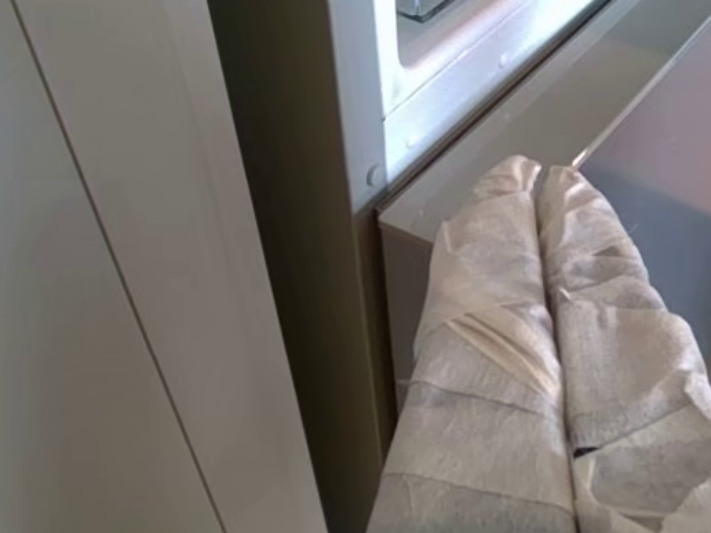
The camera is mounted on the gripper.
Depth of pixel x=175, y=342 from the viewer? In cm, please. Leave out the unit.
39.4
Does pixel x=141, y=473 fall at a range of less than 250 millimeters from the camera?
no
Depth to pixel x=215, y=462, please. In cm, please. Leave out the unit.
46.3
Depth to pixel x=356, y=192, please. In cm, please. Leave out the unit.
41.5
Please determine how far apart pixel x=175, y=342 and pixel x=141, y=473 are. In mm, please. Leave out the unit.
67
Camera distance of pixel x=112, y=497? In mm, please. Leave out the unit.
407
